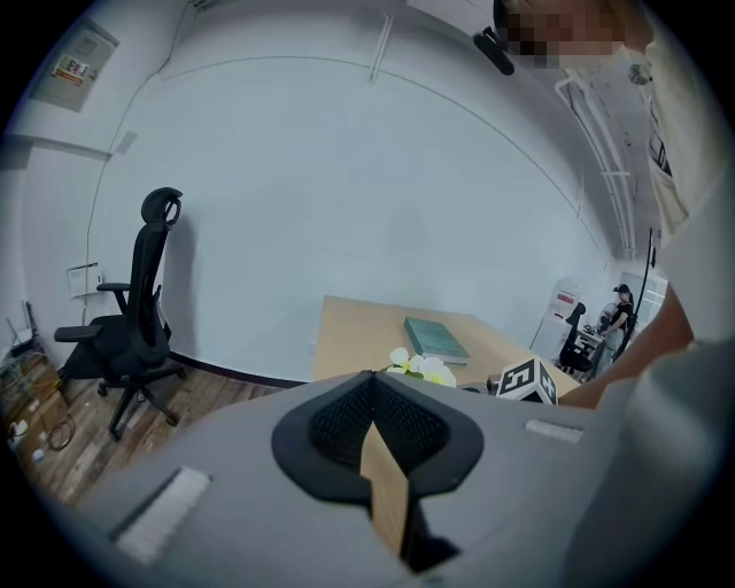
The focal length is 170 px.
Which is at less depth: point (516, 239) or point (217, 307)? -> point (217, 307)
how far apart point (490, 293) and point (516, 239) -> 0.461 meters
Point (272, 149) to point (517, 330), how far? -> 2.261 meters
Say how far point (276, 214) is from point (276, 250). -> 0.180 meters
Depth check: which is nearer the camera, point (490, 293) or point (276, 250)? -> point (276, 250)
For this image, is point (517, 330) less than 0.54 meters away from the camera? -> no
From the camera, how far is point (272, 149)? -> 0.640 meters
